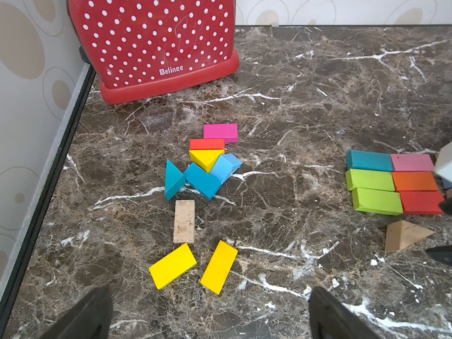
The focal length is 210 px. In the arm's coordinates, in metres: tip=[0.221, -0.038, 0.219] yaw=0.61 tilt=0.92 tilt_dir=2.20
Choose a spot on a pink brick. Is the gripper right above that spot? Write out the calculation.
Pink brick: pixel (215, 132)
Where the gripper would land: (213, 291)
Gap right in the image ≈ 0.009 m
Gap up in the image ≈ 0.236 m
Image right, in the arm's axes = (cos(yaw), sin(yaw)) = (cos(0.61), sin(0.61)) = (0.820, 0.573)
Image up, in the arm's axes = (-sin(yaw), cos(yaw)) = (-0.573, 0.820)
Move = gap right · image right + gap up · image up = 0.009 · (0.820, 0.573) + 0.236 · (-0.573, 0.820) = (-0.128, 0.199) m
Target = tip + move = (0.221, -0.038) + (-0.128, 0.199) = (0.093, 0.161) m
Distance to move = √((-0.128)² + 0.199²) = 0.237 m
Lined up (within 0.02 m)? 0.237 ≥ 0.02, so no
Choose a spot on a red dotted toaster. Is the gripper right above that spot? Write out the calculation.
Red dotted toaster: pixel (156, 37)
Where the gripper would land: (213, 291)
Gap right in the image ≈ -0.081 m
Gap up in the image ≈ 0.335 m
Image right, in the arm's axes = (cos(yaw), sin(yaw)) = (cos(0.61), sin(0.61)) = (0.820, 0.573)
Image up, in the arm's axes = (-sin(yaw), cos(yaw)) = (-0.573, 0.820)
Move = gap right · image right + gap up · image up = -0.081 · (0.820, 0.573) + 0.335 · (-0.573, 0.820) = (-0.258, 0.228) m
Target = tip + move = (0.221, -0.038) + (-0.258, 0.228) = (-0.037, 0.190) m
Distance to move = √((-0.258)² + 0.228²) = 0.344 m
Lined up (within 0.02 m)? 0.344 ≥ 0.02, so no
